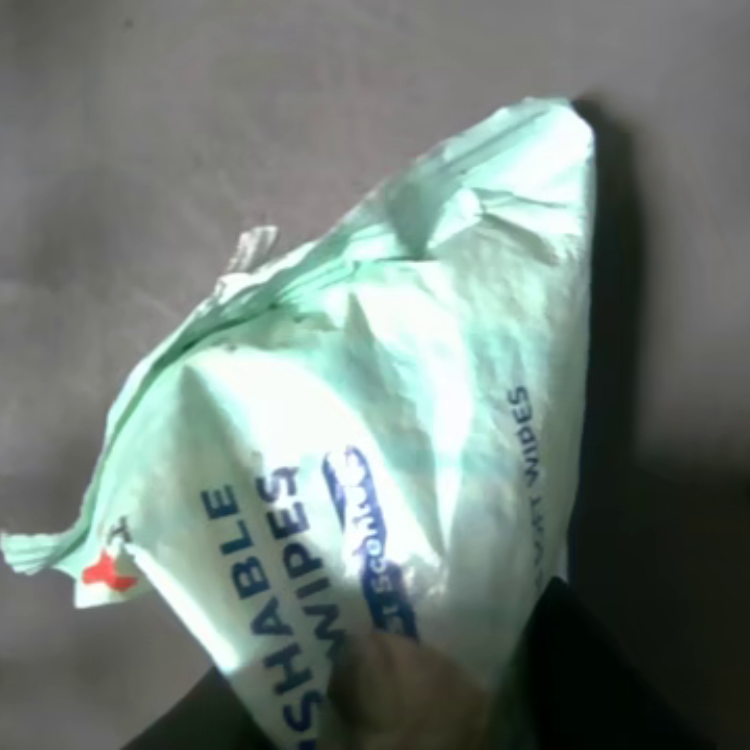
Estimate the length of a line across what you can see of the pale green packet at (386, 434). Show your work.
Actual size: about 6.7 cm
Edge pixels: (212, 656), (593, 173)
Apparent size = sqrt((593 - 212)^2 + (656 - 173)^2) = 615 px
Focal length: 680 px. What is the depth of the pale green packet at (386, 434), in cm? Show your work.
Distance from the camera = focal length * actual size / apparent size = 680 * 6.7 / 615 = 7.4 cm
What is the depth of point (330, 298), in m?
0.08
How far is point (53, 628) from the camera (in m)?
0.12
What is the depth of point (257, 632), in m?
0.06
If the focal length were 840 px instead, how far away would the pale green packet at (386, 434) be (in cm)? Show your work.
Distance from the camera = focal length * actual size / apparent size = 840 * 6.7 / 615 = 9.2 cm
